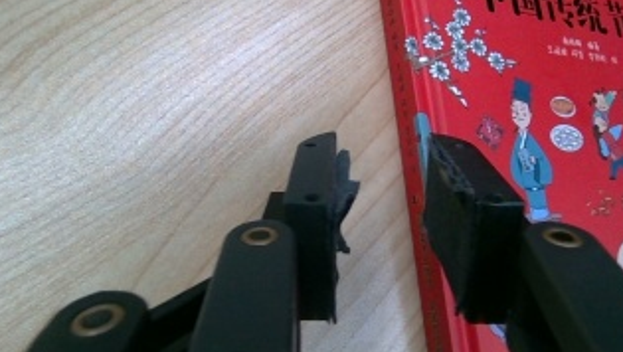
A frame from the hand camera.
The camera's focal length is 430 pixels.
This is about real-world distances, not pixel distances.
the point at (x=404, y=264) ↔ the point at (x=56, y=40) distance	109 mm
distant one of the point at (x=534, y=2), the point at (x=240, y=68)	the point at (x=534, y=2)
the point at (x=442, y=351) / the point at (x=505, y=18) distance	116 mm
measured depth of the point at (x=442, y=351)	119 mm
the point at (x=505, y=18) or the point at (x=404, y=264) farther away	the point at (x=505, y=18)
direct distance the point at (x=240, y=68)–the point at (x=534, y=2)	119 mm
